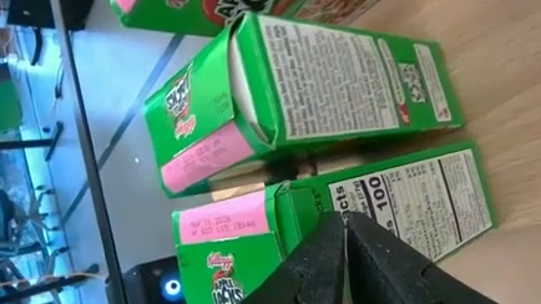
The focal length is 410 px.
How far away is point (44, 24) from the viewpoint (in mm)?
2879

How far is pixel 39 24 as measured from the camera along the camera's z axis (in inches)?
112.84

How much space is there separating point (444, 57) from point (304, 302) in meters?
0.167

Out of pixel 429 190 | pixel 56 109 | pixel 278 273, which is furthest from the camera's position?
pixel 56 109

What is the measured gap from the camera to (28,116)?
389.2cm

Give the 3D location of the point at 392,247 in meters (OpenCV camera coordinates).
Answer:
(0.025, 0.019, 0.079)

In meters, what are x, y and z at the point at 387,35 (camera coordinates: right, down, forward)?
(0.047, -0.047, 0.159)

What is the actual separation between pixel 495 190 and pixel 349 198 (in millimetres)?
96

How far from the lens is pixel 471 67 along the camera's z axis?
0.181 m

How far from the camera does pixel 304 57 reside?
0.400ft

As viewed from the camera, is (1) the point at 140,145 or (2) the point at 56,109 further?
(2) the point at 56,109

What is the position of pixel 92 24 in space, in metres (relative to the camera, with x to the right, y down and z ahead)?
(-1.216, -0.881, 2.907)

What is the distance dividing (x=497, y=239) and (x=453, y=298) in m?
0.192

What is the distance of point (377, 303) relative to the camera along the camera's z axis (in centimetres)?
7.3

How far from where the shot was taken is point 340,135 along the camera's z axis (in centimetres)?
12.5

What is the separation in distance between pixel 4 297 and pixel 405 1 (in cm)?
375.1

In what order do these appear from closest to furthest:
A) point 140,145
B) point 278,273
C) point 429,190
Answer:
1. point 278,273
2. point 429,190
3. point 140,145

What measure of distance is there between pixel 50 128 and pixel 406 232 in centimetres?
385.3

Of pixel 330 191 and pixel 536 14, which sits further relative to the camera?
pixel 536 14

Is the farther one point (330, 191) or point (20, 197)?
point (20, 197)

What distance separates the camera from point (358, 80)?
13.6cm

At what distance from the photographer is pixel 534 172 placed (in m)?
0.165

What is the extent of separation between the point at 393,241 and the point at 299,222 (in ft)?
0.109
